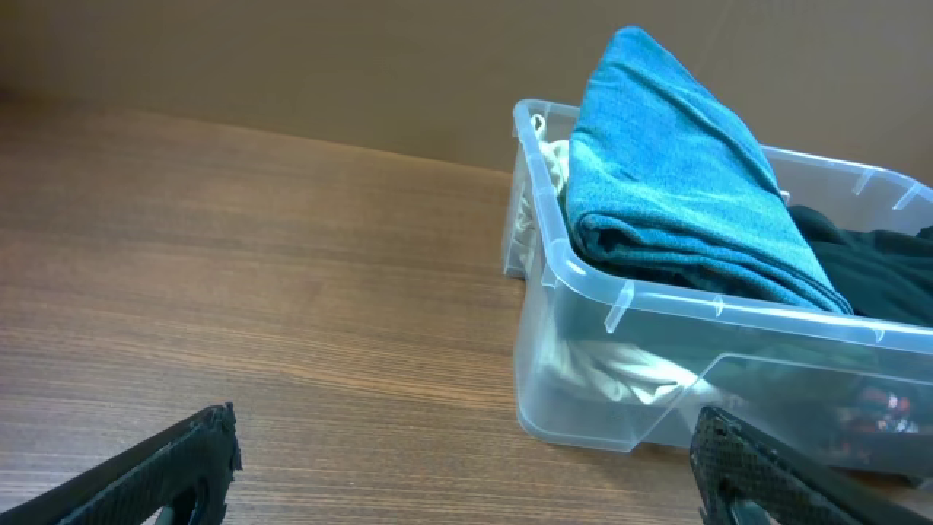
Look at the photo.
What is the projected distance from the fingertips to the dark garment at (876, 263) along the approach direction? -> 0.240 m.
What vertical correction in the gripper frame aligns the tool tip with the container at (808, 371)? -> 0.083 m down.
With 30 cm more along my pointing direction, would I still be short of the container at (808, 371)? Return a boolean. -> False
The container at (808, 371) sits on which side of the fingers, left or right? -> Right.
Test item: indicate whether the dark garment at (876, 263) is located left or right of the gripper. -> Right.
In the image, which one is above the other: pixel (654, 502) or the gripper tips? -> The gripper tips.
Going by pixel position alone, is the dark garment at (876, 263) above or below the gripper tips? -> Above.
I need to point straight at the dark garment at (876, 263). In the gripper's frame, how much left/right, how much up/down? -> 0.302 m to the right / 0.079 m down.
